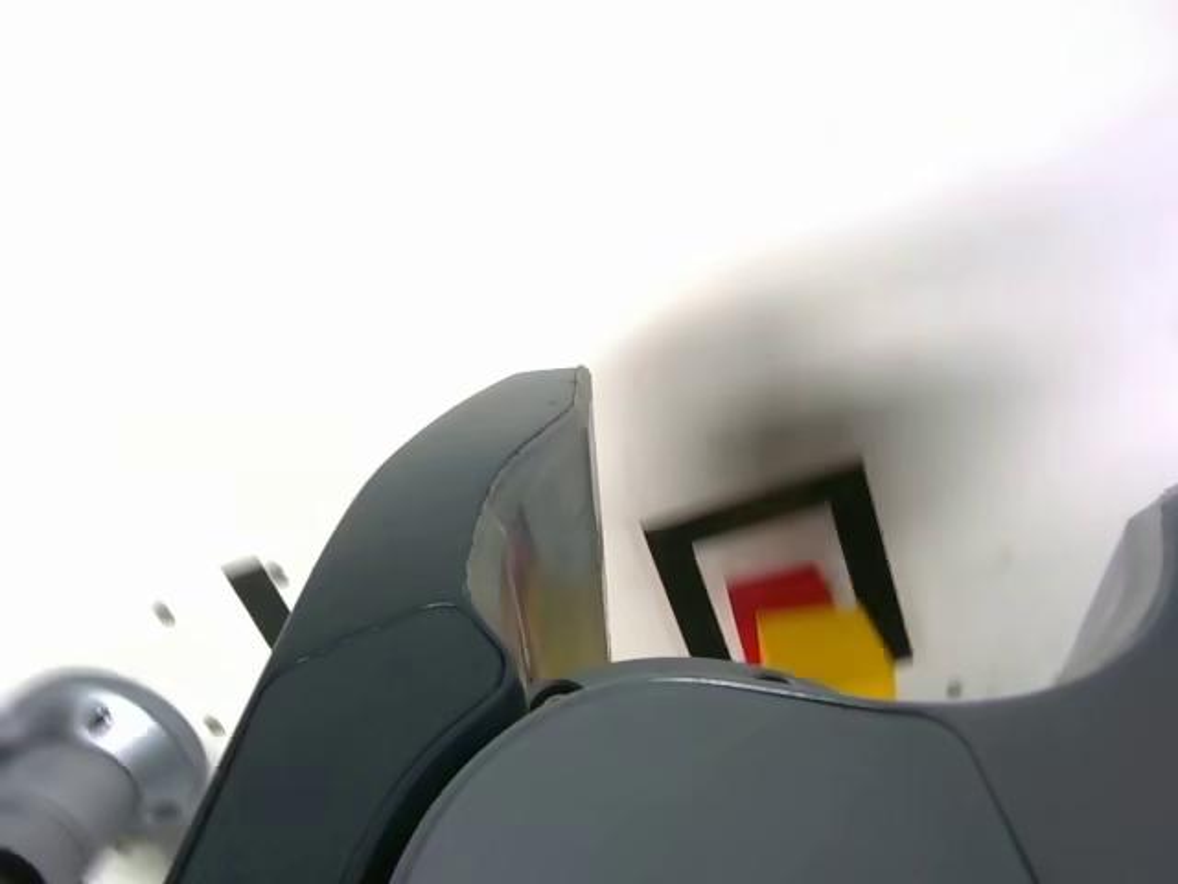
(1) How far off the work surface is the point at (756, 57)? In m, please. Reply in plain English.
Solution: Measured up from the work surface, the point at (756, 57) is at 0.000 metres.
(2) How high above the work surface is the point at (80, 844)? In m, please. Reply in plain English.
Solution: Relative to the work surface, the height of the point at (80, 844) is 0.056 metres.
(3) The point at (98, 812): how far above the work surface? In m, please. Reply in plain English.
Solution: Relative to the work surface, the height of the point at (98, 812) is 0.042 metres.
